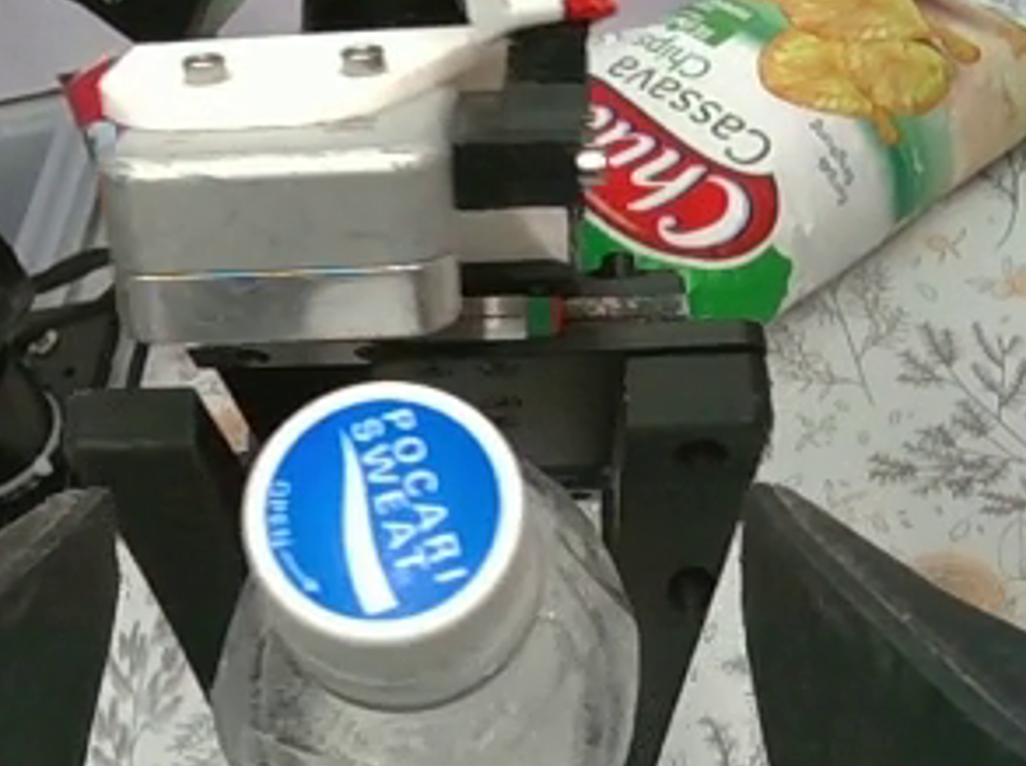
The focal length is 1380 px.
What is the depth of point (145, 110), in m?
0.17
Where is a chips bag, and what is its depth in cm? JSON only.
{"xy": [807, 106], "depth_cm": 54.9}
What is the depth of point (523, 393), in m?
0.22
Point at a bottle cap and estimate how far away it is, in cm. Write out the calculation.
Position in the image: (386, 491)
Edge pixels: (368, 387), (406, 703)
Size in pixels = √((406 - 368)² + (703 - 387)²) = 318 px
Real size ≈ 3.3 cm
Distance = focal length × real size / size in pixels = 1380 × 3.3 / 318 = 14.3 cm
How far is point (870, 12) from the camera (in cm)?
58.4
